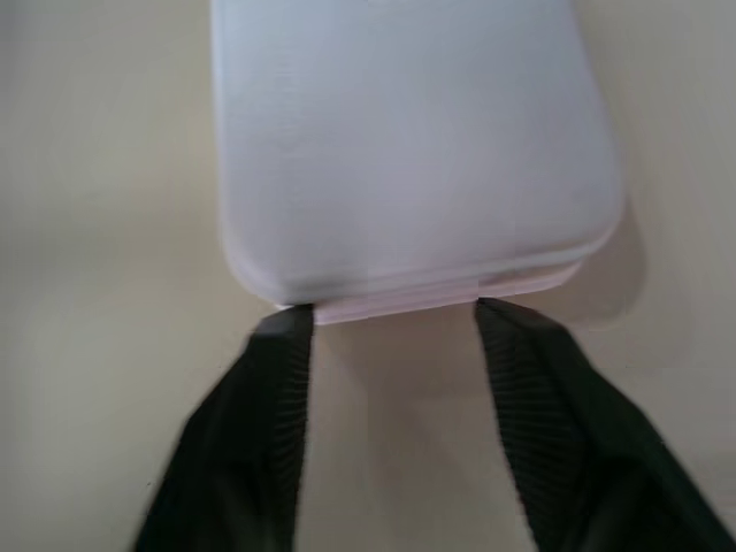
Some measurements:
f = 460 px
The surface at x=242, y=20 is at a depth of 9.8 centimetres.
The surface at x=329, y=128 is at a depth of 9.1 centimetres.
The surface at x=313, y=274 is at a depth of 8.5 centimetres.
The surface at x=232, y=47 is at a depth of 9.7 centimetres.
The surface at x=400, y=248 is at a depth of 8.5 centimetres.
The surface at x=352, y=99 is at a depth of 9.2 centimetres.
